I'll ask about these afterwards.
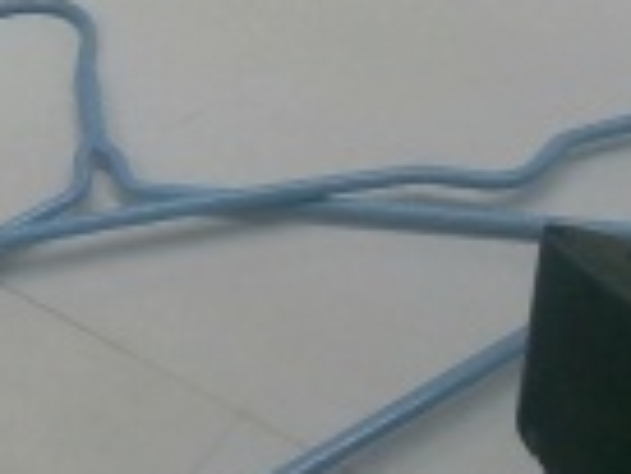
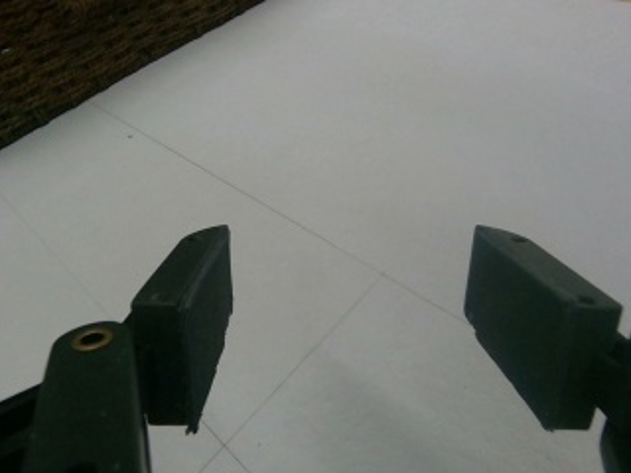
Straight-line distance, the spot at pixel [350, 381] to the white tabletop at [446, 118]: 6.6 in.
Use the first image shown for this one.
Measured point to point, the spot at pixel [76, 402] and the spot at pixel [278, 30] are 5.3 in apart.
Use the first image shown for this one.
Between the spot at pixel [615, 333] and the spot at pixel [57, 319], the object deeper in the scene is the spot at pixel [57, 319].
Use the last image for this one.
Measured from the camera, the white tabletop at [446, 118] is 10.0 in away.
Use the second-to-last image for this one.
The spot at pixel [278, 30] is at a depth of 11.3 in.
